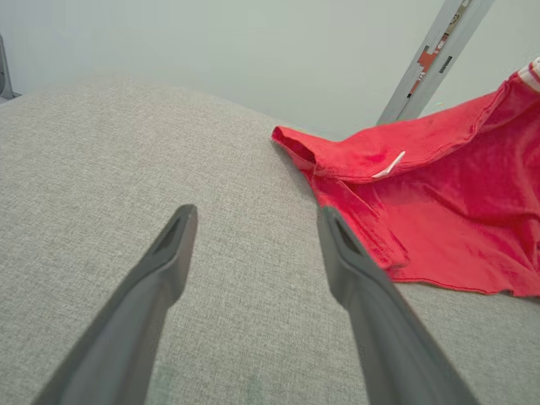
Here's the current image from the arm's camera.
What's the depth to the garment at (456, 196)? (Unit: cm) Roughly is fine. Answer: 34
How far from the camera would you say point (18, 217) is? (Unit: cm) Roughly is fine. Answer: 19
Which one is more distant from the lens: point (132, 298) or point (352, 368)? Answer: point (352, 368)
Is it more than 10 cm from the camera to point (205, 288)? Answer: yes
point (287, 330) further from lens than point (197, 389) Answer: yes
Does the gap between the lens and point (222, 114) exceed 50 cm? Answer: no
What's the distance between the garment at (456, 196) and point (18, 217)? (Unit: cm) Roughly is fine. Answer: 41
